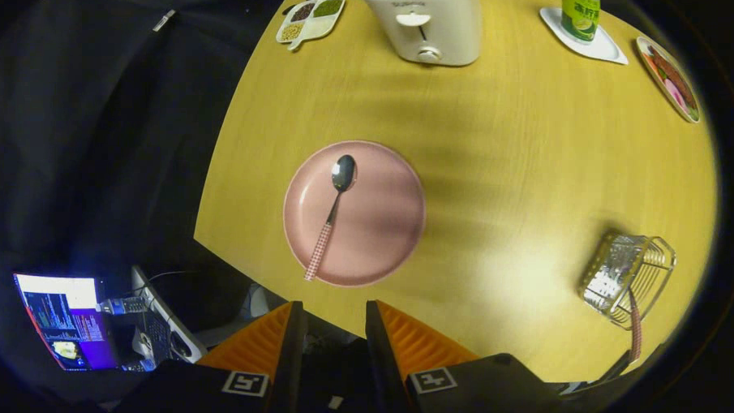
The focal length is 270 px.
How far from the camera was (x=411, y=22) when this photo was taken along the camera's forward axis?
22.5cm

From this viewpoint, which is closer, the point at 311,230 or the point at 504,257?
the point at 504,257

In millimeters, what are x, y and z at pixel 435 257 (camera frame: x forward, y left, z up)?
(326, -88, -74)

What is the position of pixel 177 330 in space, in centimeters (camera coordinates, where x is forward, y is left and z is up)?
(55.8, 54.7, -43.4)

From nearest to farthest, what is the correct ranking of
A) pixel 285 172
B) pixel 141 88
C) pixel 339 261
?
1. pixel 339 261
2. pixel 285 172
3. pixel 141 88

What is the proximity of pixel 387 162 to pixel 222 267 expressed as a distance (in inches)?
41.28

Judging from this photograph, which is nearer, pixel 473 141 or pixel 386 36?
pixel 473 141

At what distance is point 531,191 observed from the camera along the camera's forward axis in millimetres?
280

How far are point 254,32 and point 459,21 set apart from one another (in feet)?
2.873

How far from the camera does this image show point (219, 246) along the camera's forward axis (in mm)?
490

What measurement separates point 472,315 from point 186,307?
1.166 m

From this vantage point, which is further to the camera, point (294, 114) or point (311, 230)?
point (294, 114)

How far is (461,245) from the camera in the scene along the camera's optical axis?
1.030 ft

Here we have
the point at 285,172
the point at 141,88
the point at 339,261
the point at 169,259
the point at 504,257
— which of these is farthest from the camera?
the point at 169,259

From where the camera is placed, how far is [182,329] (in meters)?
0.559

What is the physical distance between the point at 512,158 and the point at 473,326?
24.7cm

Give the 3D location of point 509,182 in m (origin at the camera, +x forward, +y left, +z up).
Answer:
(0.293, -0.176, 0.032)

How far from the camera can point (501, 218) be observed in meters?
0.295

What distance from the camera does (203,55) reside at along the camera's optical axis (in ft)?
2.146

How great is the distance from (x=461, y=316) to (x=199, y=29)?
1.150 meters

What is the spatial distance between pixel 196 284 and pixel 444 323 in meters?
1.072

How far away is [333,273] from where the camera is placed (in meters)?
0.366

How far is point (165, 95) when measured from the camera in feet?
2.007
